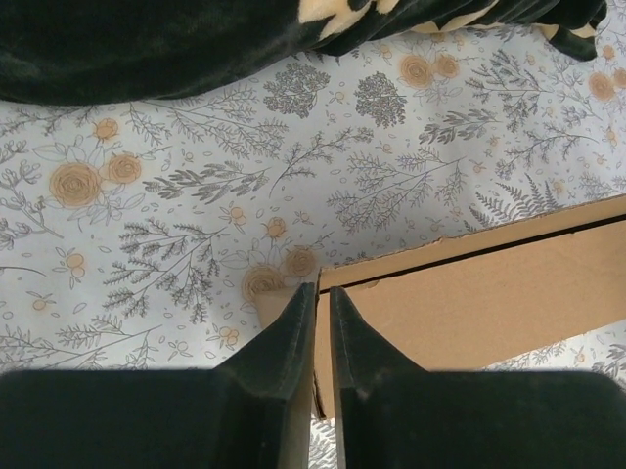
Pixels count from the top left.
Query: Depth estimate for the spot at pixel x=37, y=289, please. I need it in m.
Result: 0.344
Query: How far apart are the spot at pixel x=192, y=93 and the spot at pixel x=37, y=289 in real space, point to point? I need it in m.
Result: 0.203
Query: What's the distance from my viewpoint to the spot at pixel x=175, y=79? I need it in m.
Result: 0.333
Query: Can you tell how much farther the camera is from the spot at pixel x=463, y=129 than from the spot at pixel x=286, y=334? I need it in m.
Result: 0.363
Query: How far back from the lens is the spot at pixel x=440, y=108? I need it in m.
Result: 0.460
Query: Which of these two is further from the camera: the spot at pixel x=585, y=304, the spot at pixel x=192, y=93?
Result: spot at pixel x=192, y=93
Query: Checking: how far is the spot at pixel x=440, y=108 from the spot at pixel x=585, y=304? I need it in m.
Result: 0.287
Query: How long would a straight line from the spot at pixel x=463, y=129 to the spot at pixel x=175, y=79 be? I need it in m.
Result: 0.304
